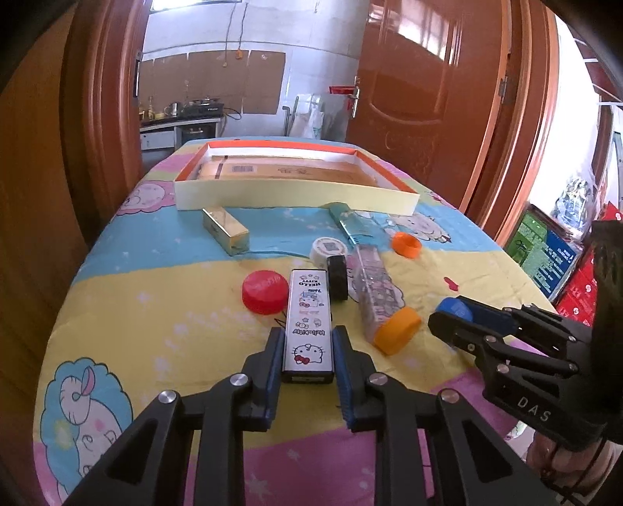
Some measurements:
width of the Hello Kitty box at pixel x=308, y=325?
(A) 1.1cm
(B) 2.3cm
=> (B)
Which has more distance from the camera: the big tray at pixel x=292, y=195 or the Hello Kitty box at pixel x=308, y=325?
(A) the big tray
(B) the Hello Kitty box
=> (A)
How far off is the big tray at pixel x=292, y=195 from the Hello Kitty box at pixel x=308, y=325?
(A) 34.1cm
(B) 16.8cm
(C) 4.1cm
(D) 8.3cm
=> (B)
